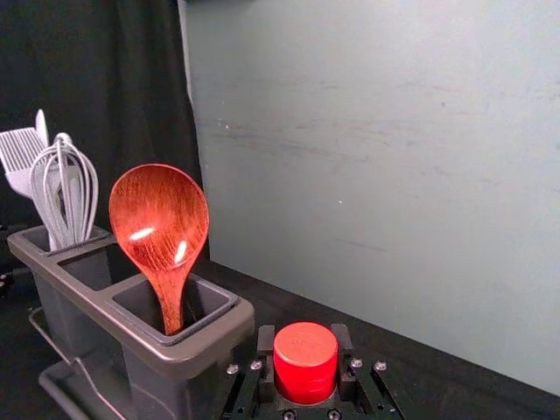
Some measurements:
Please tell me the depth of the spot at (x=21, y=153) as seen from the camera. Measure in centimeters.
27

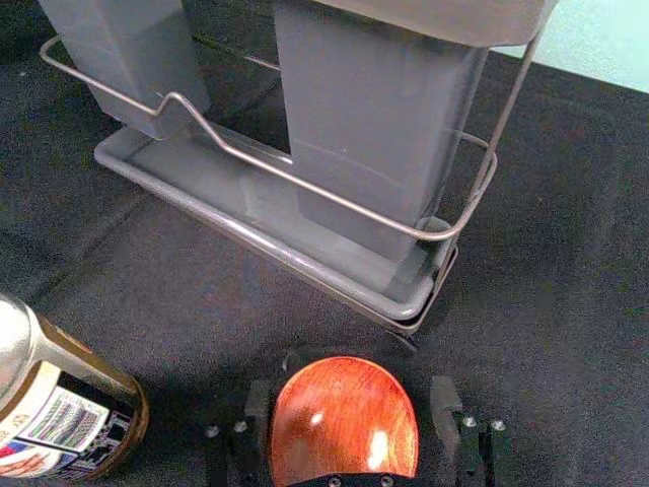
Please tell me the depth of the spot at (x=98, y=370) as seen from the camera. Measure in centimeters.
15

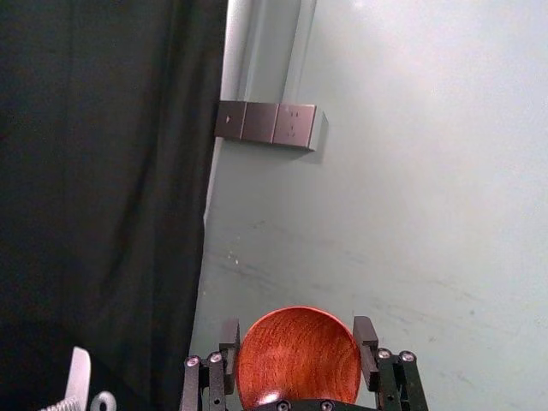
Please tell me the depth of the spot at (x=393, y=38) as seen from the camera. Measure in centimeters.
63

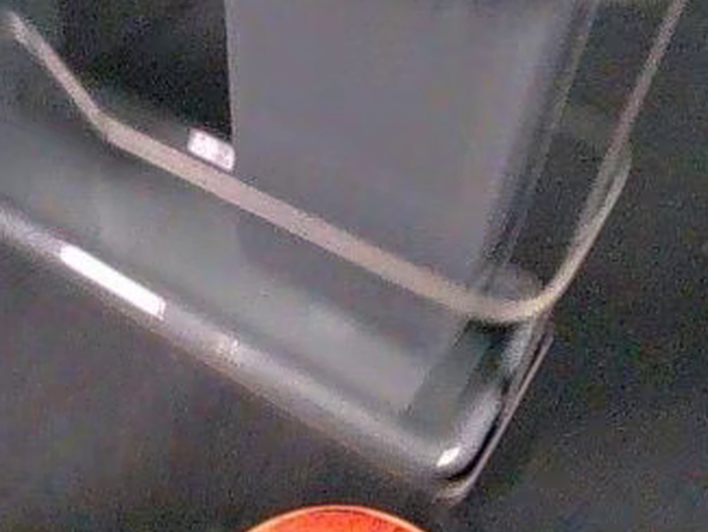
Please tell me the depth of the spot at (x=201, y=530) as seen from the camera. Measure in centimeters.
22

